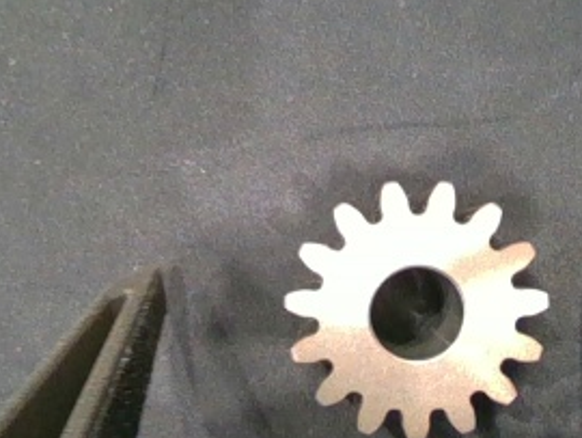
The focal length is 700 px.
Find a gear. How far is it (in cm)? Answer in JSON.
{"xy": [417, 305], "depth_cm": 13.4}
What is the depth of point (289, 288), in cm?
13.6
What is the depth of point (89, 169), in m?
0.13
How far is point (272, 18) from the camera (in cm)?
12.9
